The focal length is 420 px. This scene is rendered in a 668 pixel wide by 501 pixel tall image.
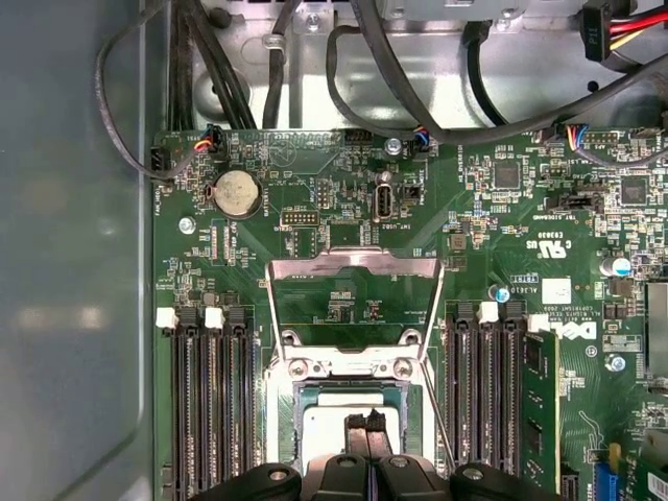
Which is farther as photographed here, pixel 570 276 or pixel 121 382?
pixel 570 276

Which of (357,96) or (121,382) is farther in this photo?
(357,96)

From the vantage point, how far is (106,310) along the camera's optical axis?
15.7 centimetres

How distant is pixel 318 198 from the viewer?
0.19 m

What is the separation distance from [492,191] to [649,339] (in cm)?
9.7

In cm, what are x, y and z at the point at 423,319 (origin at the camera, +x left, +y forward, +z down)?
(-4.1, 18.8, 2.9)

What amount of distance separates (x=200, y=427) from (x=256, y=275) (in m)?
0.07

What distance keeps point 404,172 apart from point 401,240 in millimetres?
31

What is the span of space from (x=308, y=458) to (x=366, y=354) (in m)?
0.05

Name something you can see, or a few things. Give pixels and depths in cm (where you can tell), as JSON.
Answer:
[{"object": "cpu", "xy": [328, 407], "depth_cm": 18.0}, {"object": "cover", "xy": [354, 264]}]

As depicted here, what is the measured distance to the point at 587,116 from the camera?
0.20 metres

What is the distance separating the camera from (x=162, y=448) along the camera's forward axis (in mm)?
187

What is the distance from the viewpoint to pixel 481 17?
118 millimetres

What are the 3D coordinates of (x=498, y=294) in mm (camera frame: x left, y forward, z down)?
(-72, 180, 17)

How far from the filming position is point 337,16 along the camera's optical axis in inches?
7.90

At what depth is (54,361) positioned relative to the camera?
128 millimetres

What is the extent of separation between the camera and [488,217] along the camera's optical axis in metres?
0.19
